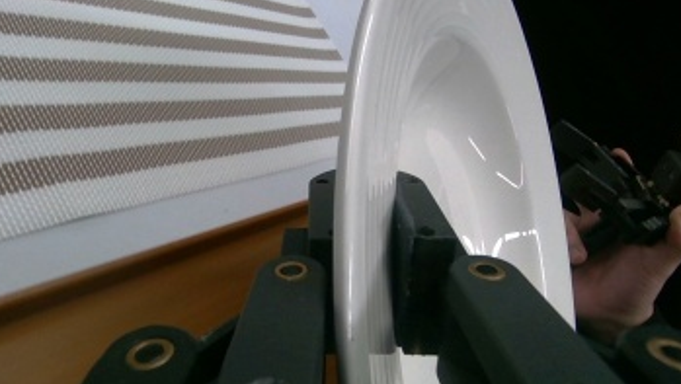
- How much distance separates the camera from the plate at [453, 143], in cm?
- About 20.0 centimetres from the camera.
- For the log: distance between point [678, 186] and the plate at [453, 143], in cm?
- Approximately 28.4 centimetres.
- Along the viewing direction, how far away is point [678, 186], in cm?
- I'd estimate 36.7 centimetres.
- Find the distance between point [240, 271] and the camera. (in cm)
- Close to 17.6 centimetres.
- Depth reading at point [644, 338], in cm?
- 6.3 centimetres, roughly.
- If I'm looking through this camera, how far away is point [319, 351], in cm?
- That's 5.7 centimetres.
